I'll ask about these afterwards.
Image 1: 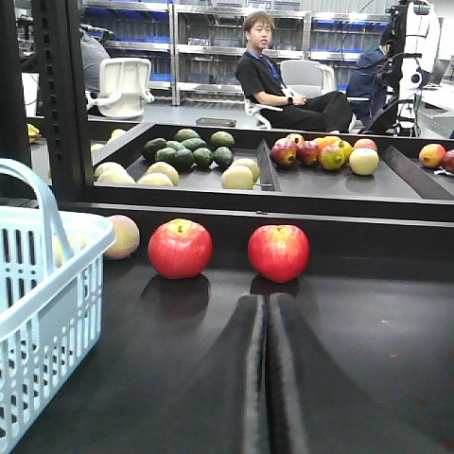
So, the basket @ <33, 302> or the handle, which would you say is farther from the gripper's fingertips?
handle
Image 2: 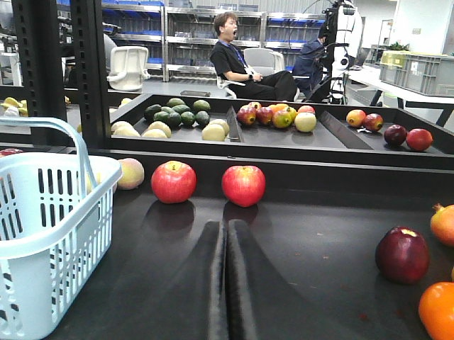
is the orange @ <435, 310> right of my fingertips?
Yes
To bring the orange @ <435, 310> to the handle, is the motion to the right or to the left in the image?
left
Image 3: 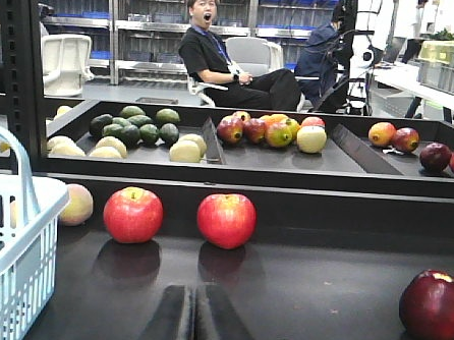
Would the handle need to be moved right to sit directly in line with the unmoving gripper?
Yes
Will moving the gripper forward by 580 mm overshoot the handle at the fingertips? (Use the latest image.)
Yes
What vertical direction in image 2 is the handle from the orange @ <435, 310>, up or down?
up
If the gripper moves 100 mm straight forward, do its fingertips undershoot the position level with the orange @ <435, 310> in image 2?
Yes
